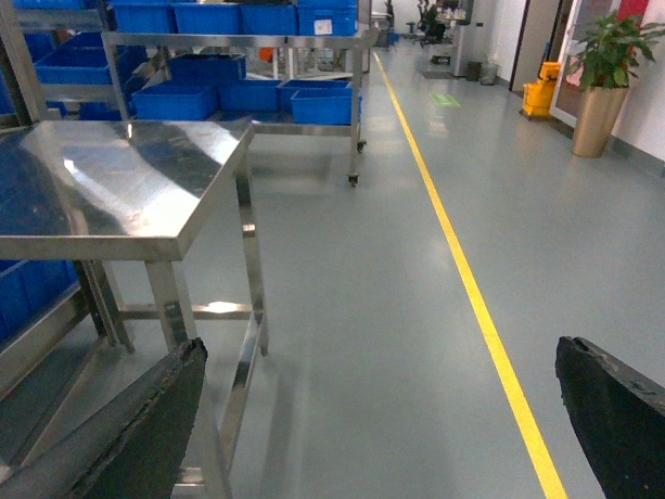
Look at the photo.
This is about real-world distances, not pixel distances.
dist pixel (497, 331) to pixel (259, 470)? No need to be exact.
Answer:
983mm
How much depth separates pixel (259, 470) from pixel (472, 281)? No need to be exact.
Answer:
783mm
Please report the distance between the lens and pixel (497, 331). No need to be exact.
Answer:
1617mm
camera-to-pixel (272, 448) minus camera-to-pixel (199, 137)? No need to be exact.
Answer:
157mm
What depth would a depth sensor at the camera report for pixel (142, 210)? No need to be exact.
Answer:
663mm
Let me know the depth of pixel (164, 446). No need to be exact.
Answer:
81mm
Distance, pixel (164, 446) to pixel (472, 281)? No need to be exact.
Answer:
1944mm
